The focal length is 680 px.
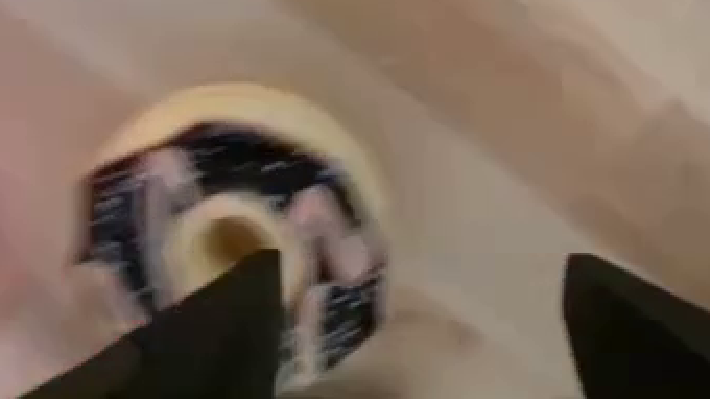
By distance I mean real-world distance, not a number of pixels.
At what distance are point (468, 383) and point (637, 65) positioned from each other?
0.358 feet

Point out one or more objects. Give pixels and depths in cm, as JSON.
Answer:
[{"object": "donut", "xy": [232, 239], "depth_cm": 16.9}]

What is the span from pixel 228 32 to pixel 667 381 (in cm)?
13.7

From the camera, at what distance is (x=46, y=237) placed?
0.653 ft

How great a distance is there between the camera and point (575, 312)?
10.1cm

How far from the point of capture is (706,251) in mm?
201

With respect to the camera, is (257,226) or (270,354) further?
(257,226)

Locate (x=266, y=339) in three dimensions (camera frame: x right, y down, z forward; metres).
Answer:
(-0.012, 0.019, 0.096)

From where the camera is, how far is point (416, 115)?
18.5cm

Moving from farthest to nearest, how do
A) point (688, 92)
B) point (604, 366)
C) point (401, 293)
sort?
1. point (401, 293)
2. point (688, 92)
3. point (604, 366)

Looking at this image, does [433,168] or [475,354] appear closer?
[433,168]

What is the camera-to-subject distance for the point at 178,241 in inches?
6.60

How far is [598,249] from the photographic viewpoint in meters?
0.201

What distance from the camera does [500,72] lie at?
180 millimetres

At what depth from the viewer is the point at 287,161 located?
16.0 cm

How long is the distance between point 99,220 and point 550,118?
0.120 m

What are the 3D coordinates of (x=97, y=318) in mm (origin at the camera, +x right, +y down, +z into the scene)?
(-78, 36, 210)

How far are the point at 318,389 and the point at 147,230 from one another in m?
0.084
